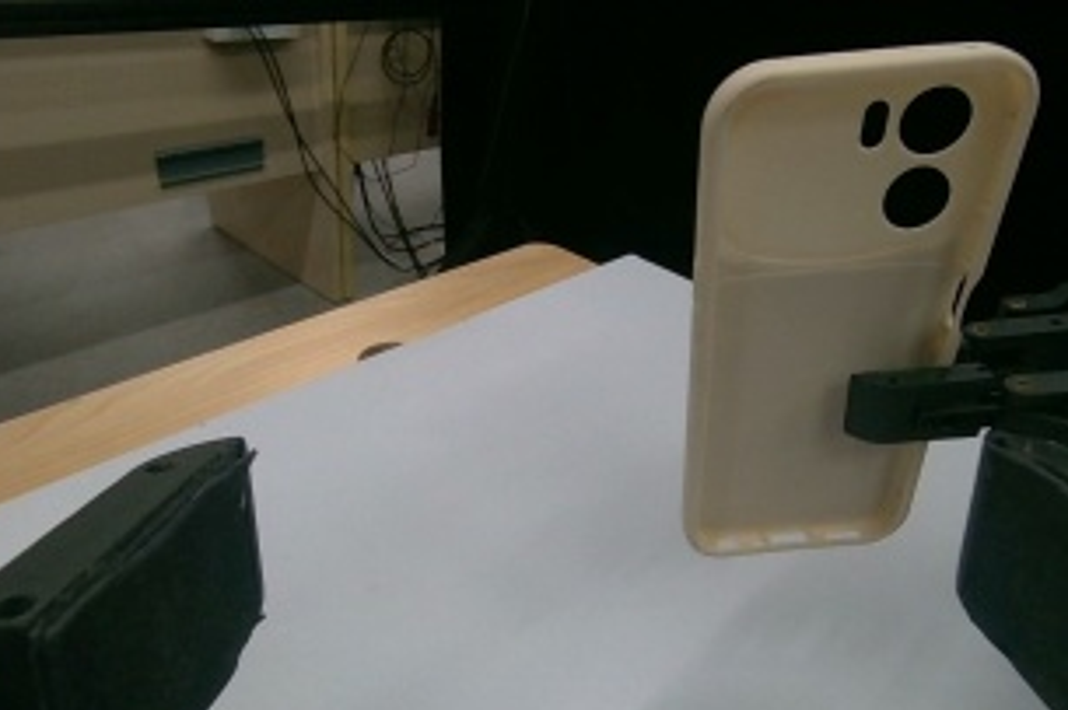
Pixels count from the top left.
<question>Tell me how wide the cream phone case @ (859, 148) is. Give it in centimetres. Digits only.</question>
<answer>8</answer>
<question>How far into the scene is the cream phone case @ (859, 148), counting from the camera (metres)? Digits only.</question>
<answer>0.20</answer>
